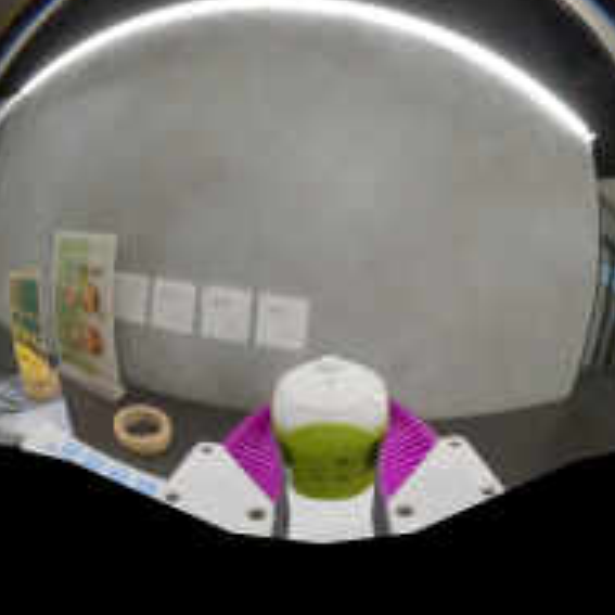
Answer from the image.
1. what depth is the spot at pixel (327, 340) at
50.9 centimeters
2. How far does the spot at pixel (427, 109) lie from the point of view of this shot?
44.1 centimeters
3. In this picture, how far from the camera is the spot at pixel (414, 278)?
49.9 centimeters
